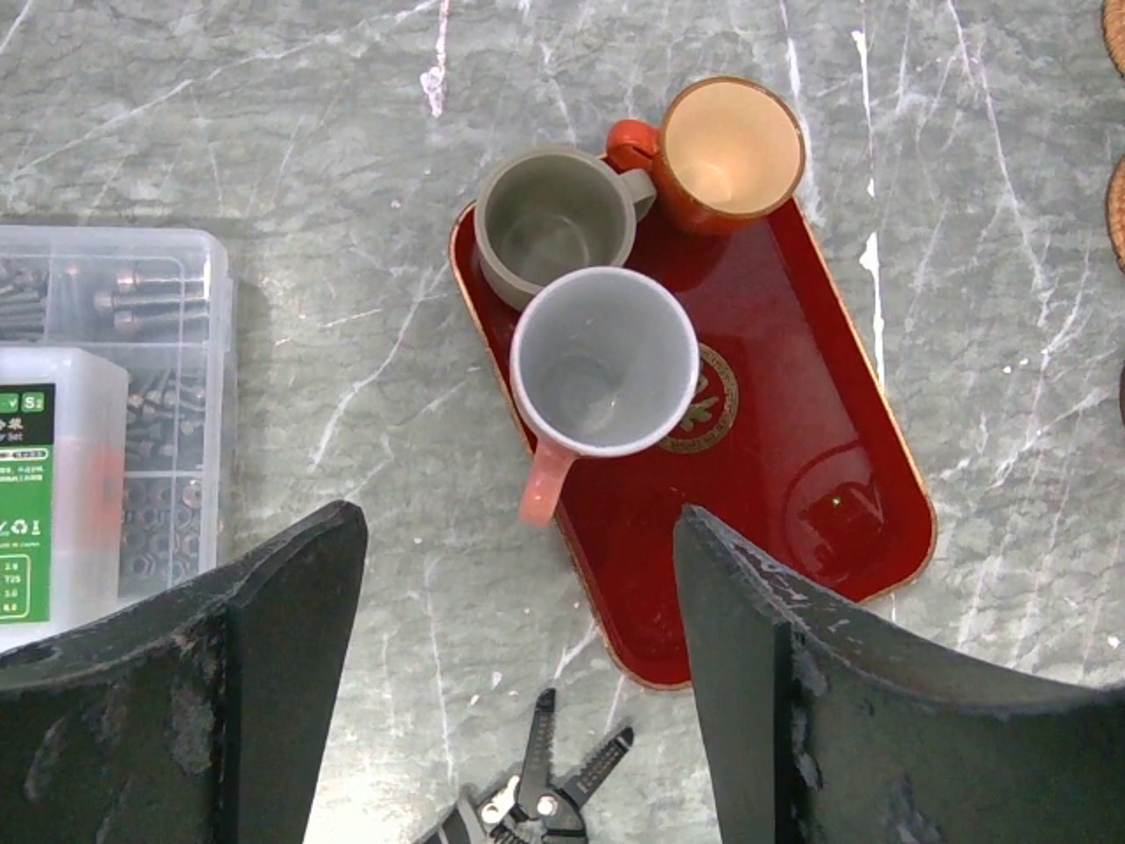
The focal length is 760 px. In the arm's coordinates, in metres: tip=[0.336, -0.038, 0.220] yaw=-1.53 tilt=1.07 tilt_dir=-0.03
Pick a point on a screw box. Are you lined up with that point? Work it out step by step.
Screw box: pixel (111, 291)
Where the gripper would land if lowered straight down: (481, 541)
Gap right in the picture ≈ -0.153 m
Gap up in the picture ≈ 0.096 m
Picture right, in the arm's axes = (cos(yaw), sin(yaw)) = (cos(-1.53), sin(-1.53)) = (0.041, -0.999)
Picture up, in the arm's axes = (-sin(yaw), cos(yaw)) = (0.999, 0.041)
Move = gap right × picture right + gap up × picture up = -0.153 × (0.041, -0.999) + 0.096 × (0.999, 0.041) = (0.090, 0.157) m
Goal = tip + move = (0.336, -0.038) + (0.090, 0.157) = (0.426, 0.119) m
Length of the move = √(0.090² + 0.157²) = 0.181 m
Lined up (within 0.02 m)? 0.181 ≥ 0.02, so no
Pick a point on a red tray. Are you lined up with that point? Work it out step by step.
Red tray: pixel (783, 456)
Where the gripper would land if lowered straight down: (481, 541)
Gap right in the picture ≈ 0.145 m
Gap up in the picture ≈ 0.042 m
Picture right, in the arm's axes = (cos(yaw), sin(yaw)) = (cos(-1.53), sin(-1.53)) = (0.041, -0.999)
Picture up, in the arm's axes = (-sin(yaw), cos(yaw)) = (0.999, 0.041)
Move = gap right × picture right + gap up × picture up = 0.145 × (0.041, -0.999) + 0.042 × (0.999, 0.041) = (0.048, -0.143) m
Goal = tip + move = (0.336, -0.038) + (0.048, -0.143) = (0.384, -0.181) m
Length of the move = √(0.048² + (-0.143)²) = 0.151 m
Lined up (within 0.02 m)? 0.151 ≥ 0.02, so no
